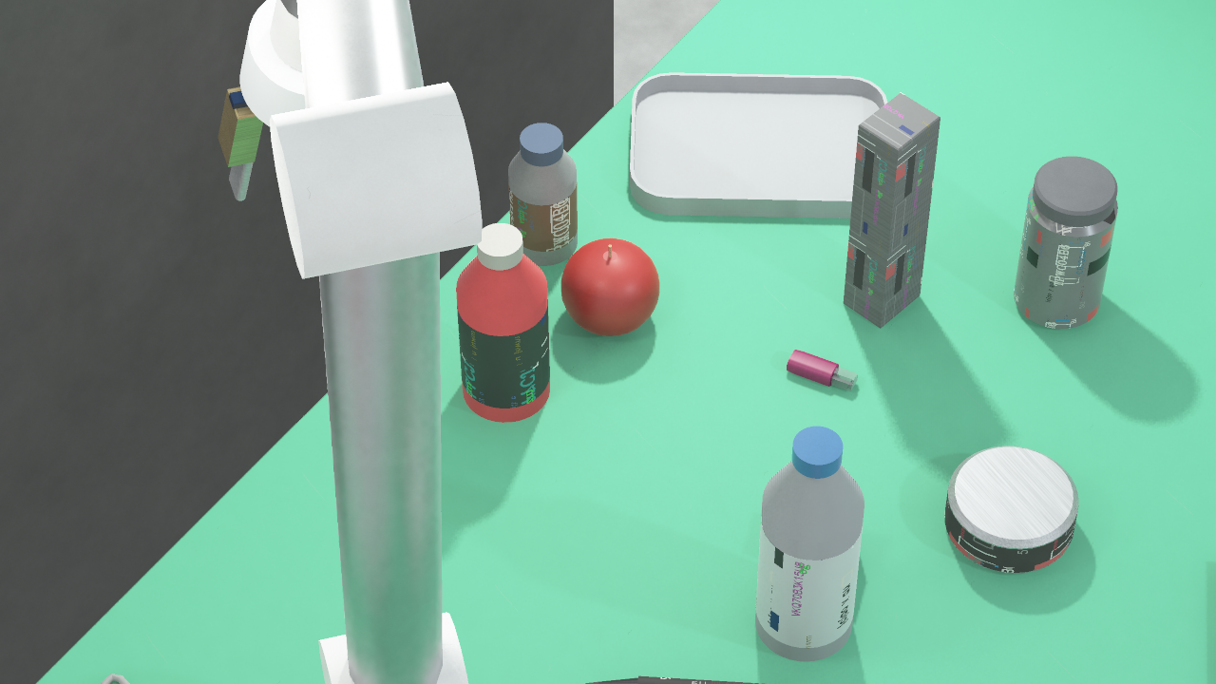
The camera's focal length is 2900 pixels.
| the bottle at pixel x=543, y=196 observed depth (meters) | 2.01 |
| range the tray at pixel x=748, y=143 to the bottle at pixel x=543, y=196 (meters) | 0.20 |
| the surface at x=495, y=455 depth (meters) | 1.95 |
| the tray at pixel x=748, y=143 depth estimate (meters) | 2.14 |
